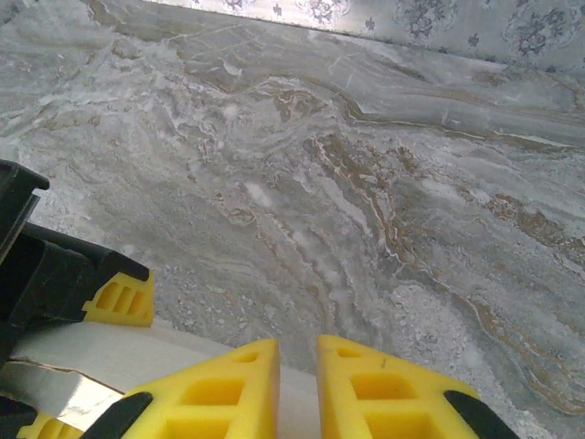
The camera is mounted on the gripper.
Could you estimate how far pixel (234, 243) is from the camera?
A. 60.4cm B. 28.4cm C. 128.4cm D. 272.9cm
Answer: B
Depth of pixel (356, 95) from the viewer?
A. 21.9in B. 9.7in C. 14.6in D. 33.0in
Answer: C
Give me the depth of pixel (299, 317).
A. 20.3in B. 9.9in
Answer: B
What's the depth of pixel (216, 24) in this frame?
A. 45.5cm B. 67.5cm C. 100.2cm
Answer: A
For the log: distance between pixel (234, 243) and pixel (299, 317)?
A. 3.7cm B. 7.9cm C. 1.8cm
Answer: B
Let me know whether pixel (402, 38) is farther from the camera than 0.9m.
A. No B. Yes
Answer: A
